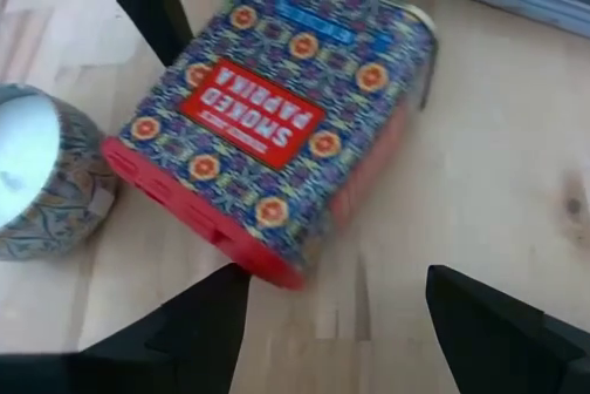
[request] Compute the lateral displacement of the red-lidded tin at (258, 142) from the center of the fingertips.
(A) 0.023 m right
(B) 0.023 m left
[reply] (B) 0.023 m left
